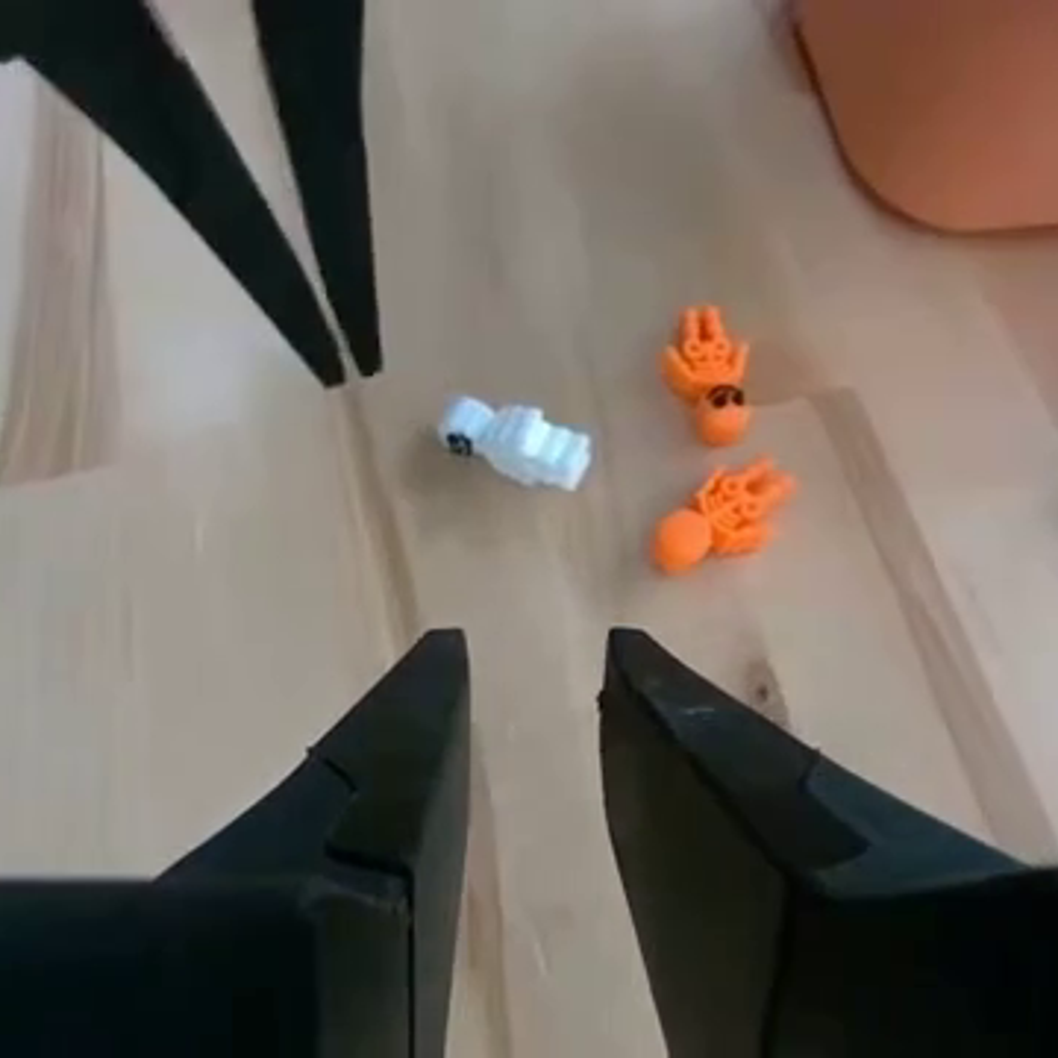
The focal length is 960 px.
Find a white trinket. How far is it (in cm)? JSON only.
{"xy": [518, 442], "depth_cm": 21.1}
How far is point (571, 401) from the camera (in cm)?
23.2
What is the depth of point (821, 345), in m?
0.24
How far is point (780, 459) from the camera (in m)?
0.23
